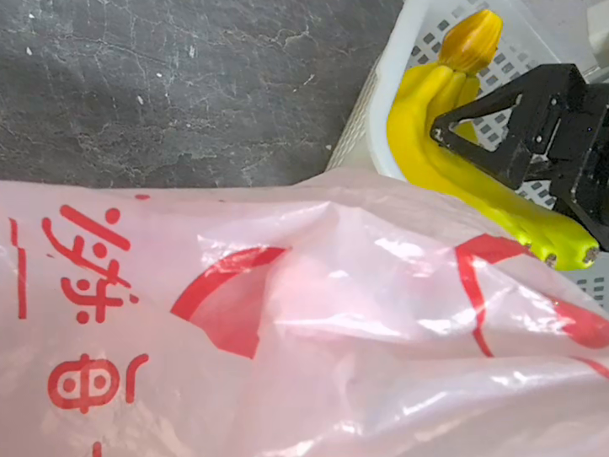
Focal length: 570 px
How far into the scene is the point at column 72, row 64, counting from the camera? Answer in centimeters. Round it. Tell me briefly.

The point at column 72, row 64 is at a depth of 33 cm.

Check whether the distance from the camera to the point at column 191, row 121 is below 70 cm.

yes

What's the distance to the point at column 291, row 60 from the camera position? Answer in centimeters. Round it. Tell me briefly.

Looking through the camera, the point at column 291, row 60 is about 47 cm away.

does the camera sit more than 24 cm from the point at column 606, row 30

yes

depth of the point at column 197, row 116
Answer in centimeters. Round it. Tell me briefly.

From the viewpoint of this photo, the point at column 197, row 116 is 38 cm away.

